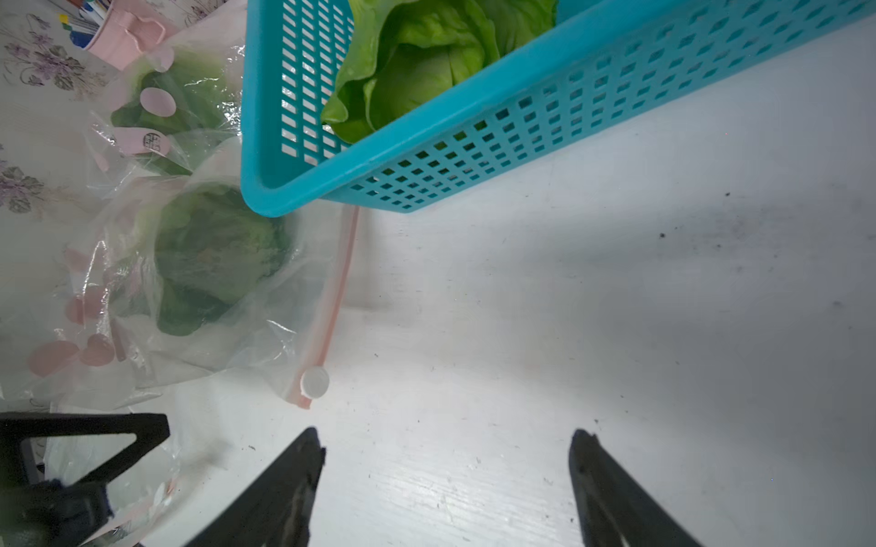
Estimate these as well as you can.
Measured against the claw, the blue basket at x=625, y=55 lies right.
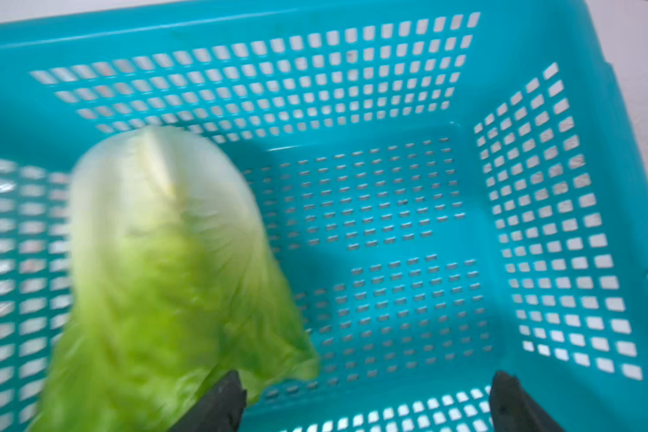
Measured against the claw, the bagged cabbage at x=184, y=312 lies left.
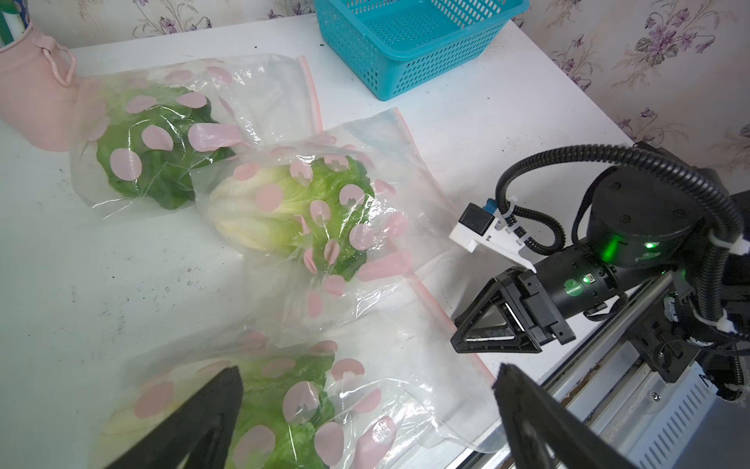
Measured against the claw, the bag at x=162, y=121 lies left.
